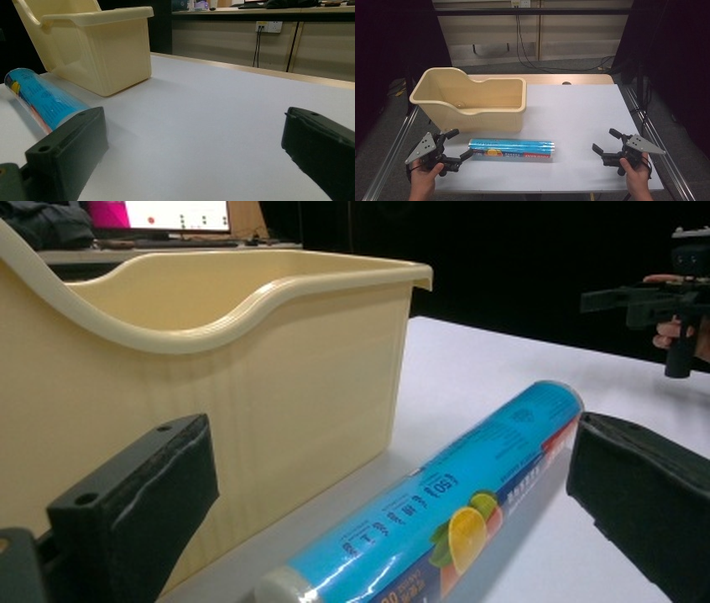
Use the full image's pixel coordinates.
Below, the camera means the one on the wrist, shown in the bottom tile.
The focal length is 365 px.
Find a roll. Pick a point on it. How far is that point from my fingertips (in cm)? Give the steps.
Where the fingertips would meet: pixel (386, 426), depth ≈ 11.4 cm
Roll: pixel (434, 515), depth ≈ 18.0 cm
Ahead = object depth − fingertip depth = 18.0 − 11.4 = 6.6 cm
Right of the fingertips ≈ 3.0 cm
Down from the fingertips ≈ 4.8 cm
Total distance = √(ahead² + right² + down²) = √(6.6² + 3.0² + 4.8²) = 8.7 cm
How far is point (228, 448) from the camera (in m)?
0.18
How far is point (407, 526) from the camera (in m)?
0.17
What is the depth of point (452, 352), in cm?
57.5
